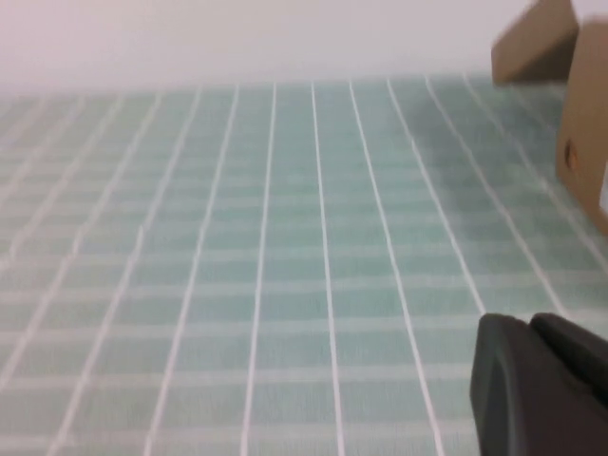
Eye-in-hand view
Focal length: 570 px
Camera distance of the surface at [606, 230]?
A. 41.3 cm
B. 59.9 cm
A. 41.3 cm

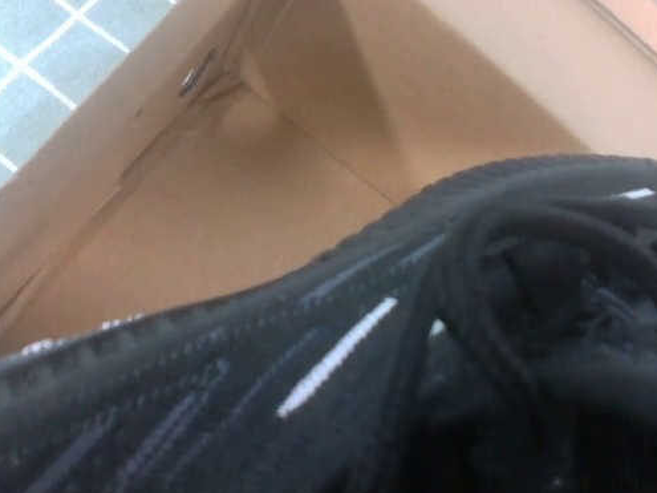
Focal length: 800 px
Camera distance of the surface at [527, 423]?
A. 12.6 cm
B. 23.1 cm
A. 12.6 cm

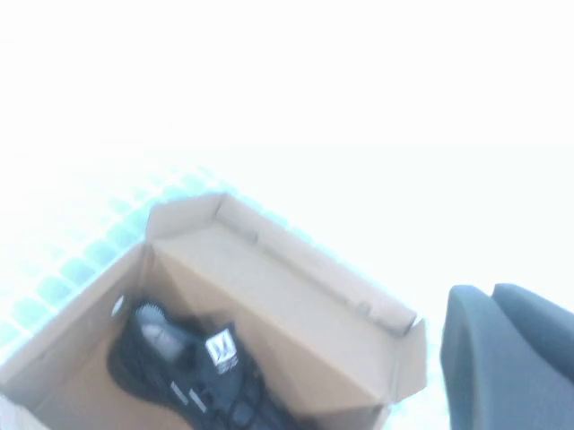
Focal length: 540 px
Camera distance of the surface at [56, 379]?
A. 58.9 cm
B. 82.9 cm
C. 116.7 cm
A. 58.9 cm

